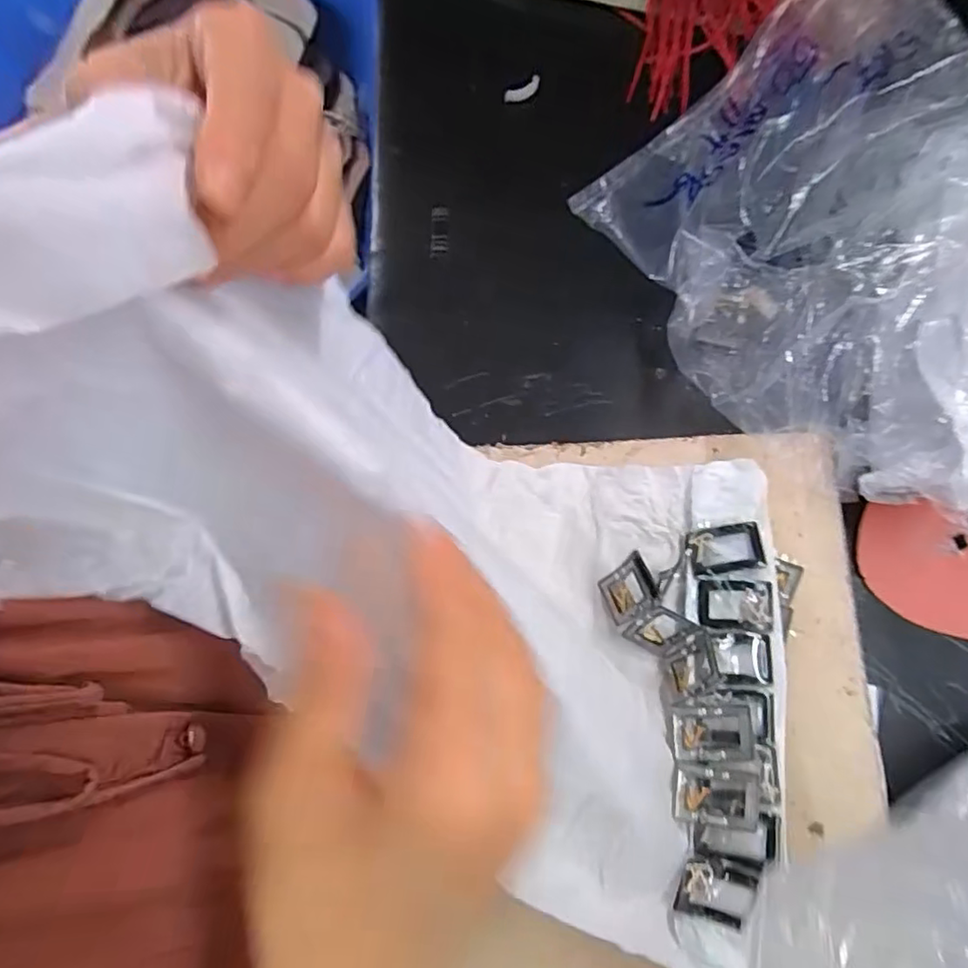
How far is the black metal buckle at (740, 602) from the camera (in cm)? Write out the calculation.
Edges: (696, 601), (773, 608)
Real size ≈ 4.4 cm
Apparent size = √((773 − 696)² + (608 − 601)²) = 77 px
Focal length ≈ 590 px
Depth = focal length × real size ÷ apparent size = 590 × 4.4 ÷ 77 = 33.7 cm
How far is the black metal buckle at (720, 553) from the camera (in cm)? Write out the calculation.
Edges: (683, 557), (762, 543)
Real size ≈ 4.6 cm
Apparent size = √((762 − 683)² + (557 − 543)²) = 80 px
Depth = focal length × real size ÷ apparent size = 590 × 4.6 ÷ 80 = 33.9 cm
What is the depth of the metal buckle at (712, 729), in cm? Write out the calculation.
Edges: (669, 732), (753, 732)
Real size ≈ 4.4 cm
Apparent size = 753 − 669 = 84 px
Depth = focal length × real size ÷ apparent size = 590 × 4.4 ÷ 84 = 30.9 cm
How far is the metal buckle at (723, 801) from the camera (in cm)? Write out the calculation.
Edges: (674, 795), (762, 800)
Real size ≈ 4.5 cm
Apparent size = √((762 − 674)² + (800 − 795)²) = 88 px
Depth = focal length × real size ÷ apparent size = 590 × 4.5 ÷ 88 = 30.2 cm
